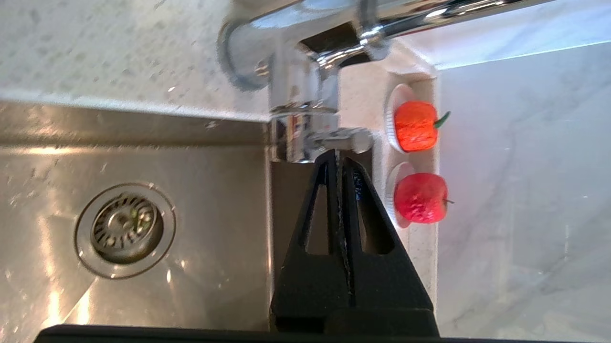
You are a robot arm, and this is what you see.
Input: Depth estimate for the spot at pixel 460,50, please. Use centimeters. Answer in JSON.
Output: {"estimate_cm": 40.1}
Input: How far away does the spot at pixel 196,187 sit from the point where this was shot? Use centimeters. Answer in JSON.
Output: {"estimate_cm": 45.1}
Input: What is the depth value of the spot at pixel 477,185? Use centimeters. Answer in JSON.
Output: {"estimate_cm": 47.8}
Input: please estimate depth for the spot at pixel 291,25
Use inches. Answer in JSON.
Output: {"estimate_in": 7.8}
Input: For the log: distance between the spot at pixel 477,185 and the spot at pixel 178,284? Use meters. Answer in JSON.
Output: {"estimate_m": 0.468}
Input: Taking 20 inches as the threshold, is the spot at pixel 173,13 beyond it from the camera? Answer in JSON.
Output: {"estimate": false}
